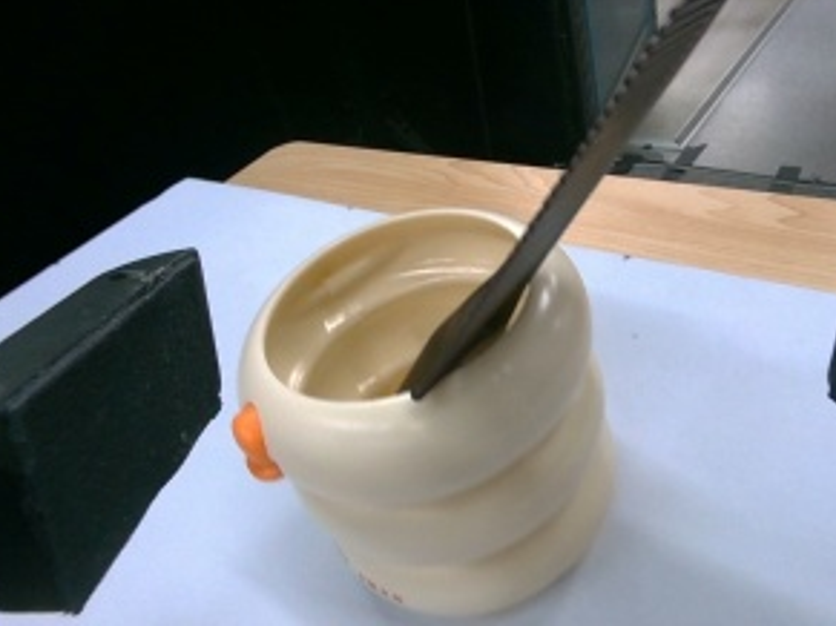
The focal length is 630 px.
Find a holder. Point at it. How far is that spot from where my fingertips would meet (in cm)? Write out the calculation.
Where the fingertips would meet: pixel (528, 317), depth ~ 11.2 cm
Holder: pixel (432, 423), depth ~ 14.4 cm
Ahead = object depth - fingertip depth = 14.4 - 11.2 = 3.2 cm
Right of the fingertips ~ -2.0 cm
Down from the fingertips ~ 2.7 cm
Distance = sqrt(ahead**2 + right**2 + down**2) = sqrt(3.2**2 + (-2.0)**2 + 2.7**2) = 4.6 cm
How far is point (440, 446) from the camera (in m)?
0.146
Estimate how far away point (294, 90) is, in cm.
137.0
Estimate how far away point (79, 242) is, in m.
1.109
